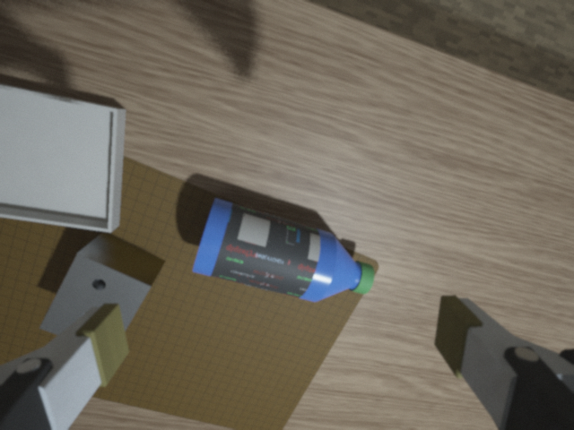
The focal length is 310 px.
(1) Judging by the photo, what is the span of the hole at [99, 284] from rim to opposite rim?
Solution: 1.1 cm
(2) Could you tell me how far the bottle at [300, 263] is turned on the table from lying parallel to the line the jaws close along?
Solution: 21°
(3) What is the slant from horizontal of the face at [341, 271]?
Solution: 39°
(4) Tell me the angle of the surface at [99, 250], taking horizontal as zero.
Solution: 90°
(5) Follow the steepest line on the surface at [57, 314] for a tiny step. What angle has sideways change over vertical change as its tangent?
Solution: 90°
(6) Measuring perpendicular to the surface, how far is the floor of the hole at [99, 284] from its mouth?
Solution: 1.2 cm
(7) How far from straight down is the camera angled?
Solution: 19°
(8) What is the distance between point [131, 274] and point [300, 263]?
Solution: 14.2 cm
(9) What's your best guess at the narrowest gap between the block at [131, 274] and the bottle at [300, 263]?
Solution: 3.5 cm
